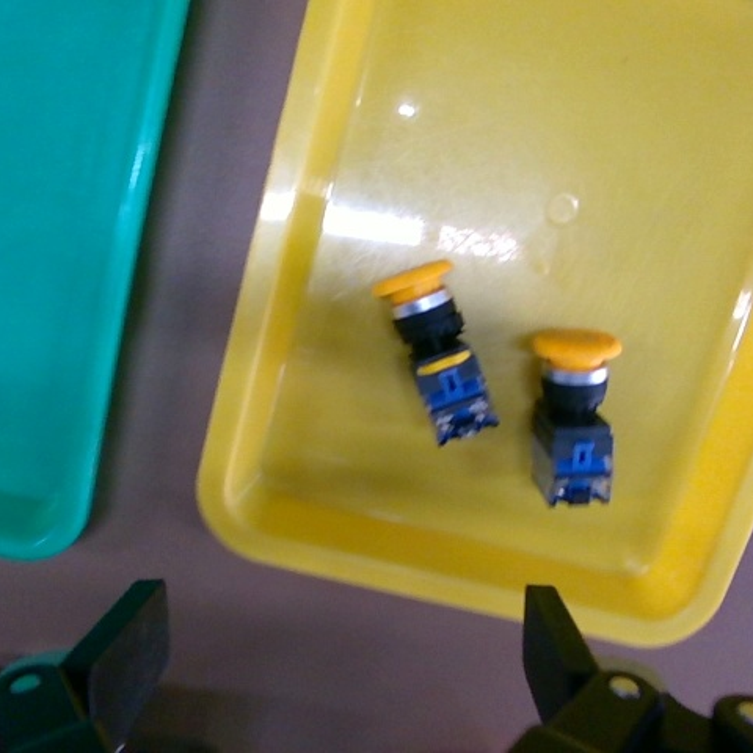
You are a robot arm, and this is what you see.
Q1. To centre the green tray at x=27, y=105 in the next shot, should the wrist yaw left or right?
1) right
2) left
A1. 2

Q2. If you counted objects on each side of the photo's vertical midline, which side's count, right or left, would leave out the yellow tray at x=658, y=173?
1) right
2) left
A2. 2

